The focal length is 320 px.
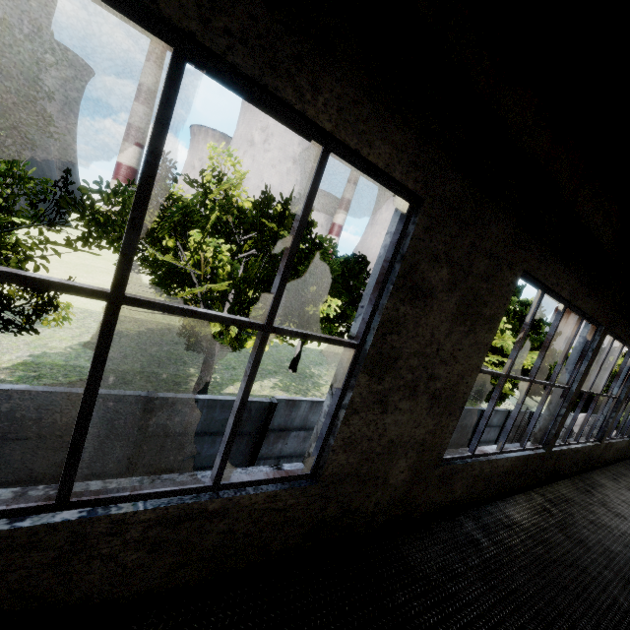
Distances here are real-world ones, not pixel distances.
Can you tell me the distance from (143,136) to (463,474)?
77.3 metres

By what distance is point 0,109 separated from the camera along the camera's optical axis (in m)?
7.62

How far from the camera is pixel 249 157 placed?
6856cm

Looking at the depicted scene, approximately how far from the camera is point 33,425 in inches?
218

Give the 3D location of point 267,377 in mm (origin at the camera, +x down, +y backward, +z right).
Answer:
(3966, -19984, -3029)

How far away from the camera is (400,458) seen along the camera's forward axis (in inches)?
137

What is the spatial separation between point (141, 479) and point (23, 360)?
1490 centimetres

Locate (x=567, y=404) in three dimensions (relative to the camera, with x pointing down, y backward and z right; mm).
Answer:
(1719, -6078, 4872)

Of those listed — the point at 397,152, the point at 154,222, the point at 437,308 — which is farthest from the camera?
the point at 154,222

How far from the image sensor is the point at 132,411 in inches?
250

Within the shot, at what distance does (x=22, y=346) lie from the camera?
13.8 meters

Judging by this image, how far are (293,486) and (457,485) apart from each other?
2.96 meters

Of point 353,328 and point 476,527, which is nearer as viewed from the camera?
point 353,328

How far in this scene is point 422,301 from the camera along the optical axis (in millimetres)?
2900

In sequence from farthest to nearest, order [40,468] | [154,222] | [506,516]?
[154,222], [40,468], [506,516]

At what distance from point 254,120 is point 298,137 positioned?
10139 mm

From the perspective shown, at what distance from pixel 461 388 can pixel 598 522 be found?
5439 millimetres

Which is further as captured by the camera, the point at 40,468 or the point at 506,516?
the point at 40,468

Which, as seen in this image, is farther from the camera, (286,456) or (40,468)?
(286,456)

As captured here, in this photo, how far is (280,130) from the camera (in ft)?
223

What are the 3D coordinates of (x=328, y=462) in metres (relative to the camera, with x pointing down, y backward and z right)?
(1.33, -2.86, 0.12)

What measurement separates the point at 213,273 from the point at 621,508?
1414cm

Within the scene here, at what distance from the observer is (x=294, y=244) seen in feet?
6.99
